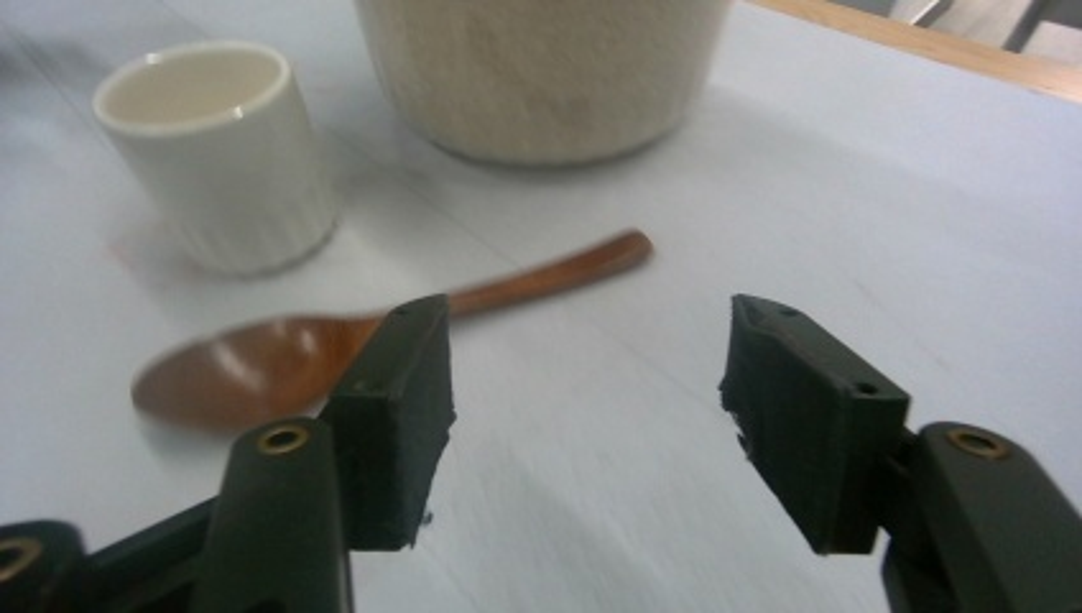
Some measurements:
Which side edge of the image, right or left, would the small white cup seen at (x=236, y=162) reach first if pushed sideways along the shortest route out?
left
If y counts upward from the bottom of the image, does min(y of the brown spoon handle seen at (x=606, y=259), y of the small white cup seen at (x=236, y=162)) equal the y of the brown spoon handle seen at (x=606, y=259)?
yes
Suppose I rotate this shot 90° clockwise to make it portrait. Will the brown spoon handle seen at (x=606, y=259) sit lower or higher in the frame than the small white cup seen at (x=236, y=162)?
lower
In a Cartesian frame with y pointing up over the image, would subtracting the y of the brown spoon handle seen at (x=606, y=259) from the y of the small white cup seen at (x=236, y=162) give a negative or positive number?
positive
